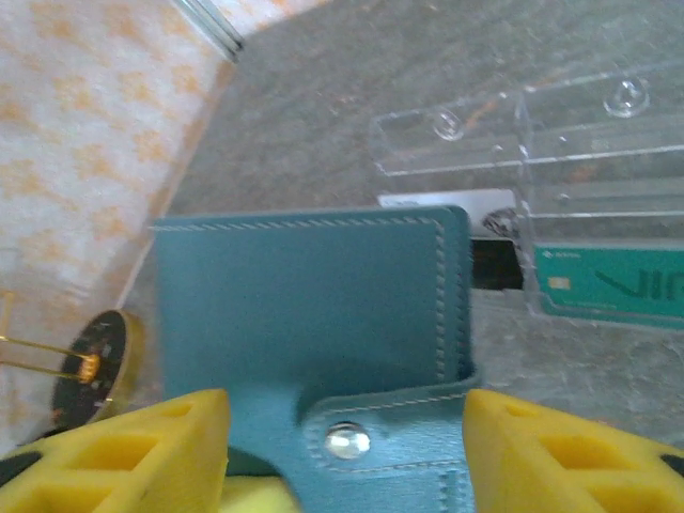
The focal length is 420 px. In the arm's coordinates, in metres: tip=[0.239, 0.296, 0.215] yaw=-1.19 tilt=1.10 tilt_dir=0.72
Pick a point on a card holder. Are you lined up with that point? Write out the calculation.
Card holder: at (328, 315)
Going straight down, the gripper lands at: (354, 412)
Error right in the picture ~ 0.002 m
Error up in the picture ~ 0.019 m
Picture right, in the arm's axes = (cos(yaw), sin(yaw)) = (cos(-1.19), sin(-1.19)) = (0.372, -0.928)
Picture up, in the arm's axes = (-sin(yaw), cos(yaw)) = (0.928, 0.372)
Move = error right * picture right + error up * picture up = 0.002 * (0.372, -0.928) + 0.019 * (0.928, 0.372) = (0.018, 0.005) m
New position = tip + move = (0.239, 0.296) + (0.018, 0.005) = (0.257, 0.301) m
Distance to move = sqrt(0.018**2 + 0.005**2) = 0.019 m
Lined up (within 0.02 m)? 0.019 < 0.02, so yes
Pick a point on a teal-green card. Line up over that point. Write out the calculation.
Teal-green card: at (633, 285)
Going straight down, the gripper lands at: (354, 412)
Error right in the picture ~ 0.071 m
Error up in the picture ~ 0.081 m
Picture right, in the arm's axes = (cos(yaw), sin(yaw)) = (cos(-1.19), sin(-1.19)) = (0.372, -0.928)
Picture up, in the arm's axes = (-sin(yaw), cos(yaw)) = (0.928, 0.372)
Move = error right * picture right + error up * picture up = 0.071 * (0.372, -0.928) + 0.081 * (0.928, 0.372) = (0.102, -0.036) m
New position = tip + move = (0.239, 0.296) + (0.102, -0.036) = (0.341, 0.260) m
Distance to move = sqrt(0.102**2 + (-0.036)**2) = 0.108 m
Lined up to begin with (within 0.02 m)? 0.108 >= 0.02, so no
